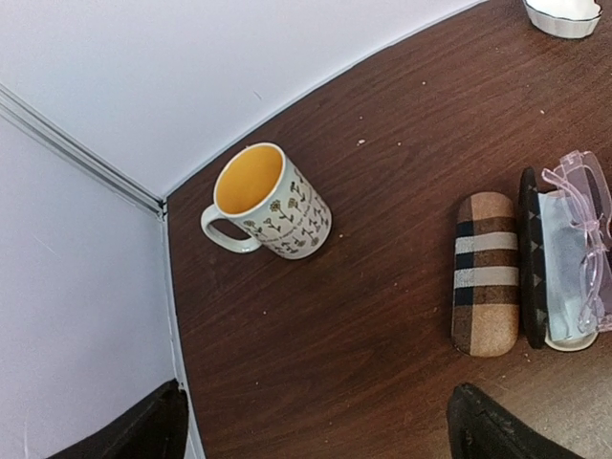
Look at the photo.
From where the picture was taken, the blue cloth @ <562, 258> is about 235 mm away.
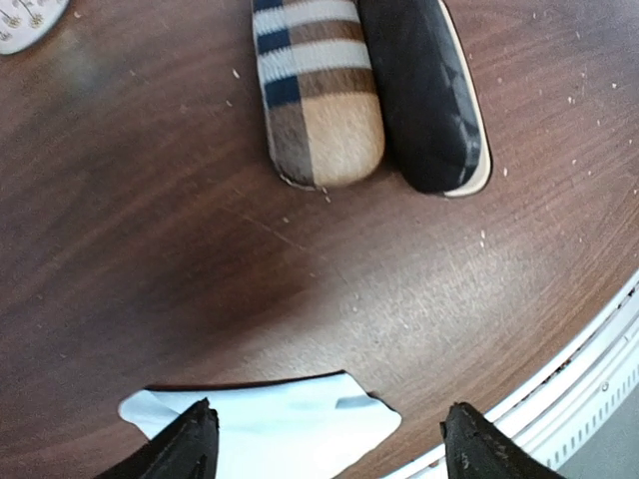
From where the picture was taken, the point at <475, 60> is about 213 mm away.
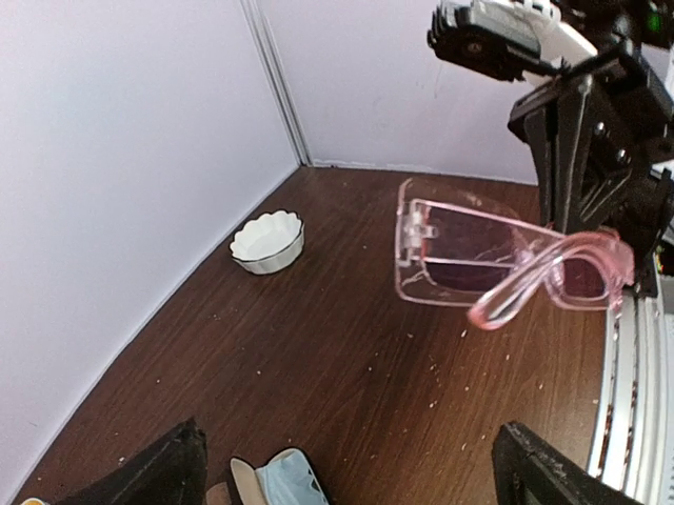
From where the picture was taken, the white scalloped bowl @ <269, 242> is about 650 mm away.
